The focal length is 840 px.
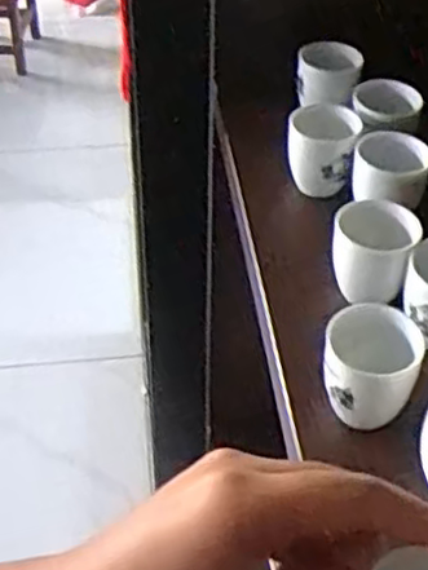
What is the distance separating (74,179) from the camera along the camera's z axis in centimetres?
224.8

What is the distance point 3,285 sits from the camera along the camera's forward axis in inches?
87.31

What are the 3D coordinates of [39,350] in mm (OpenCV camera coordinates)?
(-370, 137, 1812)

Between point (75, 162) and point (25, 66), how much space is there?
574 mm

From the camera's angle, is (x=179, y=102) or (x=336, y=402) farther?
(x=179, y=102)

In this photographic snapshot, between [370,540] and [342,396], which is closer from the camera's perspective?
[370,540]

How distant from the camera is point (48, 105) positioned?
2570 mm

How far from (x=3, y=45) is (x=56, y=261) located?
2.755 ft

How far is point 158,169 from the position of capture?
127.2 cm

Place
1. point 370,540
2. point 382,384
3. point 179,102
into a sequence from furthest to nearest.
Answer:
1. point 179,102
2. point 382,384
3. point 370,540

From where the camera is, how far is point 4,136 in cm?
247.7

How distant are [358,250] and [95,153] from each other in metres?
1.999

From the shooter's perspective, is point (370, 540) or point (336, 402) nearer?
point (370, 540)

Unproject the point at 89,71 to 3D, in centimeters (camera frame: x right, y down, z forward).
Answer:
(-40.1, -69.0, 267.5)

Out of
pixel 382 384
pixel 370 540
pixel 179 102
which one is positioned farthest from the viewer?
pixel 179 102

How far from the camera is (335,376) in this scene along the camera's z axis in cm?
31.3

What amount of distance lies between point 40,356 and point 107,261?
39.4 centimetres

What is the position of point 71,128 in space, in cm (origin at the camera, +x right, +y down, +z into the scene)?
(-40.4, -44.6, 237.0)

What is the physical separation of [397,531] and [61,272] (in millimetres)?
1979

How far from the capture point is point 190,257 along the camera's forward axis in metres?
1.312

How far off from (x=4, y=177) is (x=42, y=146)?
137mm

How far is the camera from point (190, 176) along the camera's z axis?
4.162 ft

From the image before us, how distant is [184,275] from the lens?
1332 mm
